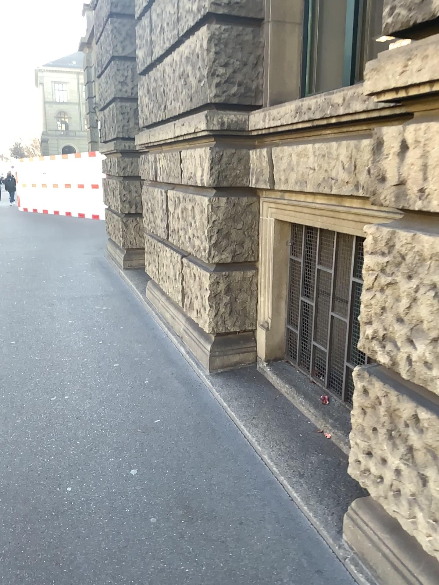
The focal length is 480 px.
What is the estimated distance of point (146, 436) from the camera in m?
2.76

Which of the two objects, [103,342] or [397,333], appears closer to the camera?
[397,333]

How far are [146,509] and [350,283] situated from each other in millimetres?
1495

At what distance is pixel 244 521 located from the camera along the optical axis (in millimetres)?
2092

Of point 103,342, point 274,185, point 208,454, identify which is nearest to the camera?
point 208,454

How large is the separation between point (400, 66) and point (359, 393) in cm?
108

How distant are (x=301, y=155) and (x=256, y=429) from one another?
1.54 meters

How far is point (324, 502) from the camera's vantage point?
213 cm

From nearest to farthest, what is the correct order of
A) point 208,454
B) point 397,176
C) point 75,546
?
point 397,176, point 75,546, point 208,454

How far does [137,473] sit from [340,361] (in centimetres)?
124

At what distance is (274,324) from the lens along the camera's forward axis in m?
3.45

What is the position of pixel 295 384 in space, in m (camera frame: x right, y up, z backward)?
(0.49, -0.62, -3.09)

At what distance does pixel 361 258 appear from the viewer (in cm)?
218

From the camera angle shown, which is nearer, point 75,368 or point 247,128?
point 247,128

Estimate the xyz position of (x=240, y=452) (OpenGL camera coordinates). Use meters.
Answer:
(0.11, -0.88, -2.57)

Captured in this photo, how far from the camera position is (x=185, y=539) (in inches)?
79.0

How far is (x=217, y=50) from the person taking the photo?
3055 millimetres

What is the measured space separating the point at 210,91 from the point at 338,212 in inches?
53.4

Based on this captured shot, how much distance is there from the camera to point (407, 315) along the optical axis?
1.47 meters

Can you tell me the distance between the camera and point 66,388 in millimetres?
3393

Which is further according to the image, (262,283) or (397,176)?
(262,283)

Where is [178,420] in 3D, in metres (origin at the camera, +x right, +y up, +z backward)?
(-0.24, -0.82, -2.94)

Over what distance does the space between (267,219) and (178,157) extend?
1009 millimetres
